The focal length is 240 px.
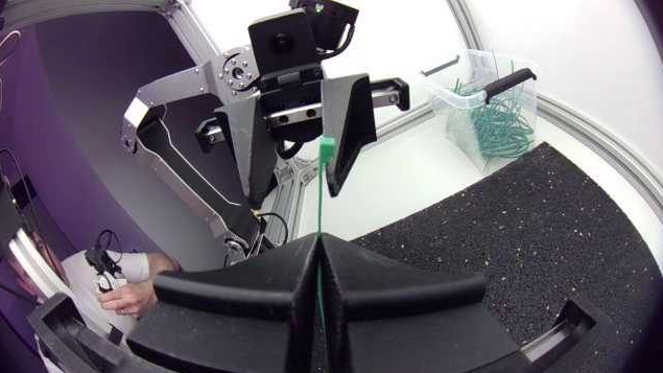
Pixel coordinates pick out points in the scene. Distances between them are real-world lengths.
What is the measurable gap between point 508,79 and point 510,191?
0.18 meters

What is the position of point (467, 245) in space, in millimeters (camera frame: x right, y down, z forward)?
(199, 87, 300)

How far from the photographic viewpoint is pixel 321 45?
0.642 feet

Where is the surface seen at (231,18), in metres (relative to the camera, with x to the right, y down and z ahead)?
(-0.292, -0.494, 0.524)

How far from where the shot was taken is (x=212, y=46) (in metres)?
0.54

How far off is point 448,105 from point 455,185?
0.15 m

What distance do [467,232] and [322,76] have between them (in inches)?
12.05

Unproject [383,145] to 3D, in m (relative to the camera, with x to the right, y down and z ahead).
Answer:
(0.156, -0.120, 0.688)

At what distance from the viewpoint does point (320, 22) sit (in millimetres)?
180

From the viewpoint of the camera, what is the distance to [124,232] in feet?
3.30

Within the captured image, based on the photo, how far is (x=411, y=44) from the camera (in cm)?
57.4

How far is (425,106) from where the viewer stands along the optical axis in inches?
26.04

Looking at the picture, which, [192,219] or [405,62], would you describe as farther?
[192,219]

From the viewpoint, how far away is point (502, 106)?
12.23 inches

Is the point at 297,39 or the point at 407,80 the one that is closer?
the point at 297,39

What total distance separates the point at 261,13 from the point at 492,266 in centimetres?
77.9

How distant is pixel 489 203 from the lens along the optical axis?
32.6 centimetres

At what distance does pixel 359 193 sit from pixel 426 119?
0.33 meters

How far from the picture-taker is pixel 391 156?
625 millimetres

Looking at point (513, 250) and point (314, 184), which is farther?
point (314, 184)

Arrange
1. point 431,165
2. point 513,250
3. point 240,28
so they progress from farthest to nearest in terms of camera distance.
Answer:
point 240,28
point 431,165
point 513,250

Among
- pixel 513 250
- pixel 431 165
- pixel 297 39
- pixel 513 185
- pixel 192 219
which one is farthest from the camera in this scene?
pixel 192 219

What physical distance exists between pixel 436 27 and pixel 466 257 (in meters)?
0.63
